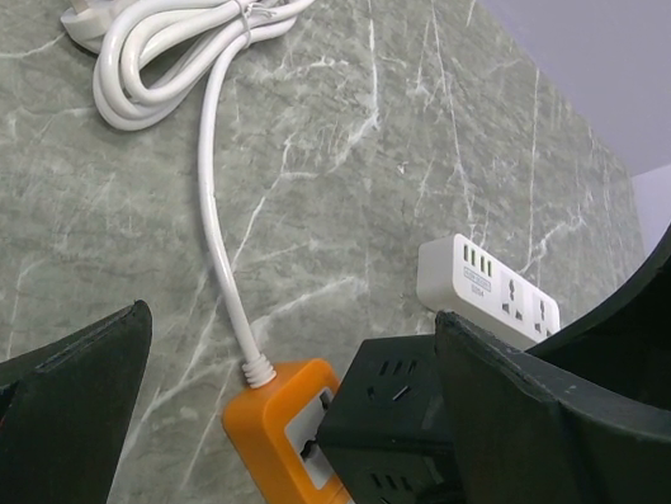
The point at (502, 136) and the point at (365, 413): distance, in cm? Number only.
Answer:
42.1
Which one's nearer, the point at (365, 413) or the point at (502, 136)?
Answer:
point at (365, 413)
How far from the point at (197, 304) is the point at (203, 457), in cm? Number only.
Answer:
6.9
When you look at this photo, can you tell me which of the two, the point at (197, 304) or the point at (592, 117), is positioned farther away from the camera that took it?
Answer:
point at (592, 117)
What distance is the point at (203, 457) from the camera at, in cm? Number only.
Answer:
21.6
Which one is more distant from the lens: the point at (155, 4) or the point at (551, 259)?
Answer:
point at (551, 259)
